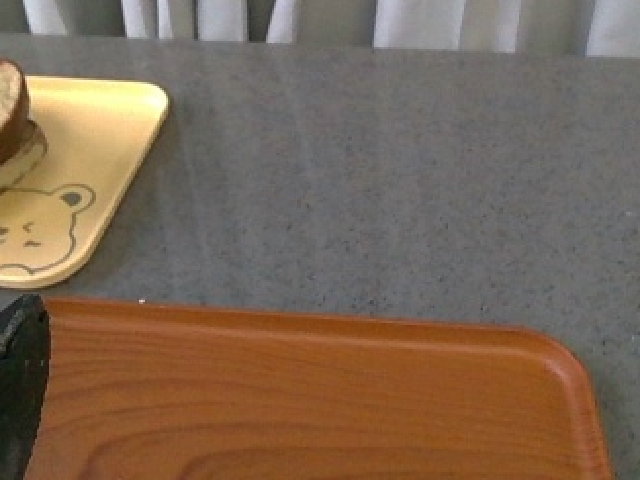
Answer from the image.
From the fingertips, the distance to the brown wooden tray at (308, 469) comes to 10.7 in.
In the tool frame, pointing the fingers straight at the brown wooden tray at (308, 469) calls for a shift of 0.3 in to the left and 8.9 in down.
